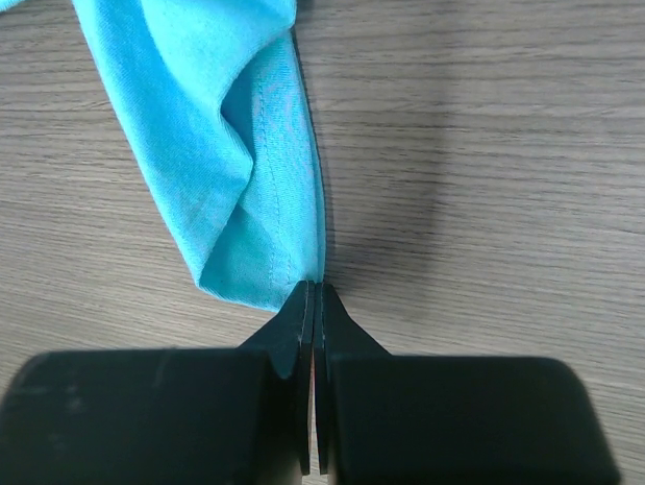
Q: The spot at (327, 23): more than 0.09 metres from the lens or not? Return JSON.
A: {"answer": true}
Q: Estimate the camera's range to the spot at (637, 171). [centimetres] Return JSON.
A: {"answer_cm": 10.6}
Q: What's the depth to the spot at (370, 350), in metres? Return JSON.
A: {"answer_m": 0.085}
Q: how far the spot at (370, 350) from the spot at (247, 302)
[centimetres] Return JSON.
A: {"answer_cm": 8.0}
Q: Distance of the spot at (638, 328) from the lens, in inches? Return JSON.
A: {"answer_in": 4.8}
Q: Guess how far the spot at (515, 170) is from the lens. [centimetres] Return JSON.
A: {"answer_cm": 11.5}
